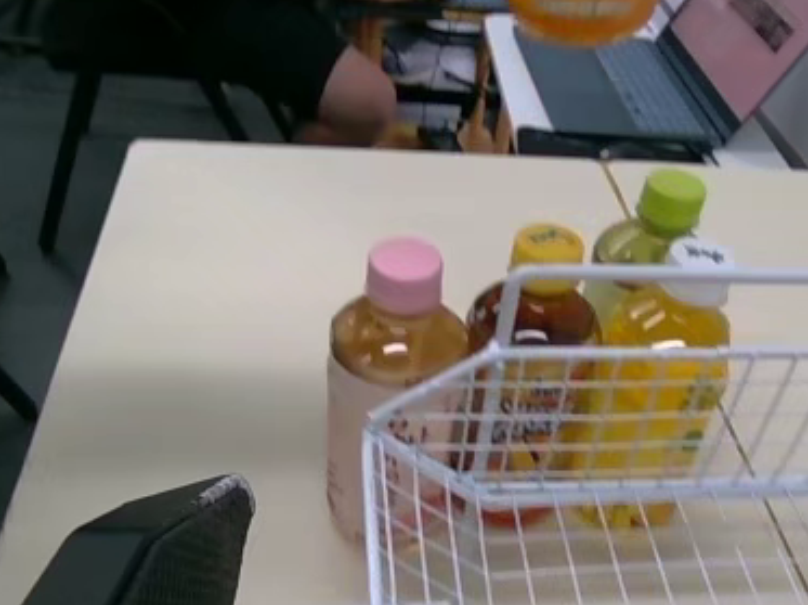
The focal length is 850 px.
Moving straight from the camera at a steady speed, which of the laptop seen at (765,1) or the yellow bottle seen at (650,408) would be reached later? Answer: The laptop
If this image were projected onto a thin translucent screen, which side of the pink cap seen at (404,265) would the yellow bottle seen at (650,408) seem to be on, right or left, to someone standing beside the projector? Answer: Right
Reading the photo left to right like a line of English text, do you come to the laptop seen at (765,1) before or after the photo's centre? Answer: After
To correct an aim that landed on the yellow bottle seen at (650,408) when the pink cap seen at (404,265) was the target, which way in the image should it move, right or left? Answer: Left
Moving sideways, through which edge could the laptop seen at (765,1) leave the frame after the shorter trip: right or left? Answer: Right
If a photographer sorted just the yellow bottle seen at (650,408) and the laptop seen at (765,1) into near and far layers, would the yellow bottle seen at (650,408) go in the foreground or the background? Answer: The foreground
